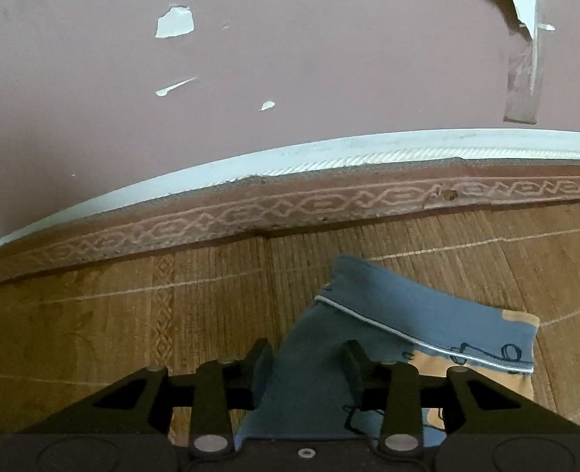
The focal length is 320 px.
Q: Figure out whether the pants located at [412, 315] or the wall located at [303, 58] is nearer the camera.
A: the pants
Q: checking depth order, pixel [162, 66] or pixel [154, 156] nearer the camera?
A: pixel [162, 66]
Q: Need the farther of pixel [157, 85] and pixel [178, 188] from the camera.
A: pixel [178, 188]
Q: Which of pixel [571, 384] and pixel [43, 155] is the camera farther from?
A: pixel [43, 155]
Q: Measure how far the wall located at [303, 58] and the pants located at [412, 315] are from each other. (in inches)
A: 7.0 inches
